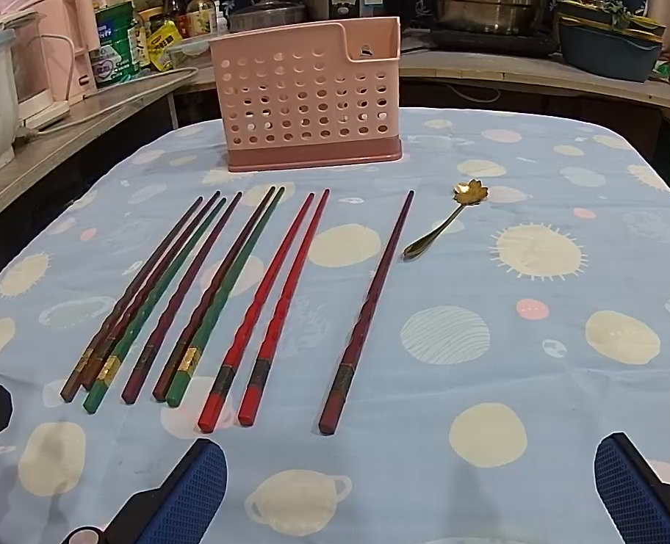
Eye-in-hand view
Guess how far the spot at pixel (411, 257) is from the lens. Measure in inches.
The spot at pixel (411, 257) sits 12.3 inches from the camera.
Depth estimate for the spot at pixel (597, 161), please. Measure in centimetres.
In this image, the depth of the spot at pixel (597, 161) is roughly 43.3 centimetres.
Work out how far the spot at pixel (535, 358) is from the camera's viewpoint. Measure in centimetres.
Measured from the camera, the spot at pixel (535, 358) is 22.2 centimetres away.
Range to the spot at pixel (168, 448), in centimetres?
Along the camera's viewing axis, the spot at pixel (168, 448) is 20.7 centimetres out.
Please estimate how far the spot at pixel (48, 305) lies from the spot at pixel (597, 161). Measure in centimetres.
Straight-line distance, the spot at pixel (48, 305) to the spot at pixel (597, 161): 55.7 centimetres.
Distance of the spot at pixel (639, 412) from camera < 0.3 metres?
Yes
